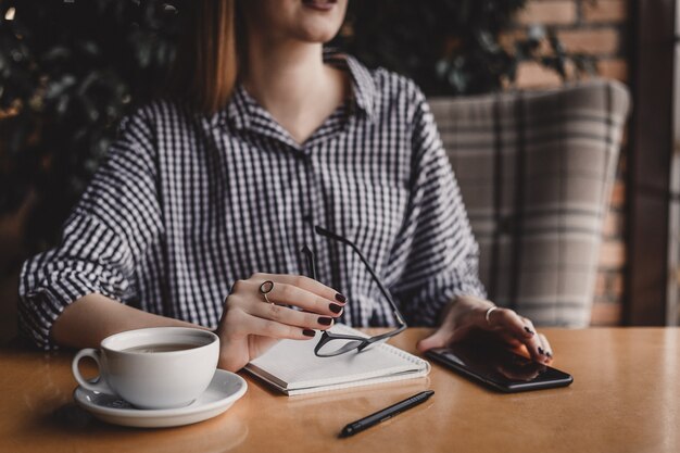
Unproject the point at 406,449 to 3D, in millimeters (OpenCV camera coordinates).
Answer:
(49, 164, 520)

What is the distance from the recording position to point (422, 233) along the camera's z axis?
1215mm

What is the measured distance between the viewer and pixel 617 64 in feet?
6.59

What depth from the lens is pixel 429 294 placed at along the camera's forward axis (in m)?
1.17

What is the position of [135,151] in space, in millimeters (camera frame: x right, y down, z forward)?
(-326, -119, 1125)

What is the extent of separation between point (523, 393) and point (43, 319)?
0.56 meters

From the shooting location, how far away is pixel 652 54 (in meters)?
1.97

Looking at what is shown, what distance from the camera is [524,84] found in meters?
2.04

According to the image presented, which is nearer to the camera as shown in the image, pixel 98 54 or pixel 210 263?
pixel 210 263

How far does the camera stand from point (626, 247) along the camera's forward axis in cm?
204

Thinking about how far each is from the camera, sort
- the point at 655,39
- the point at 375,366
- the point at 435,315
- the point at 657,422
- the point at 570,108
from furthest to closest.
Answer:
the point at 655,39 → the point at 570,108 → the point at 435,315 → the point at 375,366 → the point at 657,422

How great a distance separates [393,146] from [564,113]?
37 cm

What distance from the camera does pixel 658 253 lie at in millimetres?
2016

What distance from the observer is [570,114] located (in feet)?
4.43

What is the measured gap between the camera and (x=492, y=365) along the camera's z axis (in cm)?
74

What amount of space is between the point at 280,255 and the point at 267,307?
460mm

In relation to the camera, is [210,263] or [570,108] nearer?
[210,263]

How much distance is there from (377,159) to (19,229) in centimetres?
156

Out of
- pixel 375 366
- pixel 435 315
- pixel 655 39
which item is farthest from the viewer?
pixel 655 39

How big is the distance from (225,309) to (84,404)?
0.59ft

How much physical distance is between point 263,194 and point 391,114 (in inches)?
10.6

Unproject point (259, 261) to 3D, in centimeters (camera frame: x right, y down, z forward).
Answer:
(-13, 6, 115)

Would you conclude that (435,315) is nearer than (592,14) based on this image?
Yes
